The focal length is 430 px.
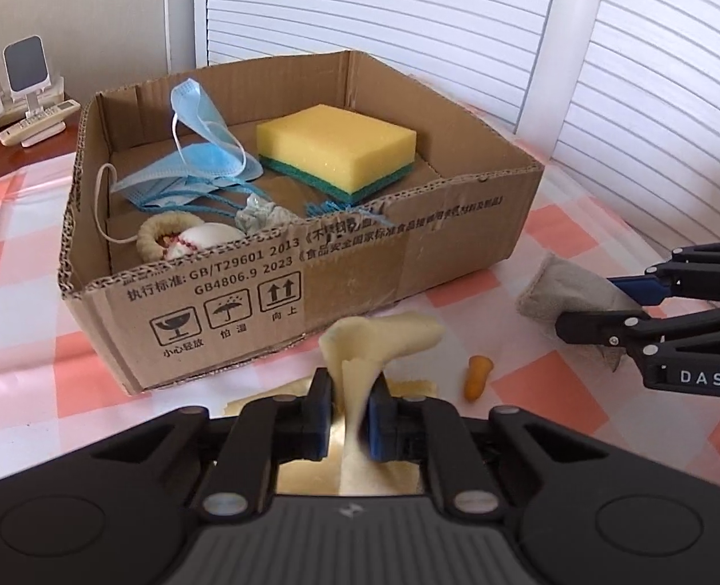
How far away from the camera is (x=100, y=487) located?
57mm

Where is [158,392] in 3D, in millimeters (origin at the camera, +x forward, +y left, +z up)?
(190, 99, -50)

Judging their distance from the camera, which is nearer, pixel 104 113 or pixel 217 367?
pixel 217 367

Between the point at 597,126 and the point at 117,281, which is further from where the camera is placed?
the point at 597,126

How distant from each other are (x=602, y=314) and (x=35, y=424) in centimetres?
29.3

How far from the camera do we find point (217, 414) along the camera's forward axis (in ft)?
0.619

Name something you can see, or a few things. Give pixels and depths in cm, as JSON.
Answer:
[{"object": "yellow sponge", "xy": [339, 145], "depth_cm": 26.2}, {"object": "cardboard box", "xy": [356, 260], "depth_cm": 19.5}, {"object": "yellow cloth", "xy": [379, 340], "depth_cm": 14.3}]

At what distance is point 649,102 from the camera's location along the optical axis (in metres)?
0.329

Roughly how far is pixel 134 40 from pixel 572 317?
94.0 centimetres

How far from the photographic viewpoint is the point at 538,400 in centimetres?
21.2

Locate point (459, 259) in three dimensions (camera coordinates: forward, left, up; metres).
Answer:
(0.242, -0.057, 0.019)

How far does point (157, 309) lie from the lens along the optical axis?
0.505 ft

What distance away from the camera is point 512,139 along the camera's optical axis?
0.429m

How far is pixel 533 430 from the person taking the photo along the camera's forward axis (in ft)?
0.290

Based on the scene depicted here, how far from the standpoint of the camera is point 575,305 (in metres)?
0.211

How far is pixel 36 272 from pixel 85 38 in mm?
699

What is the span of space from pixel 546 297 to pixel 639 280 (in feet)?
0.212

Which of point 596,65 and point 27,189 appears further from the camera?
point 596,65
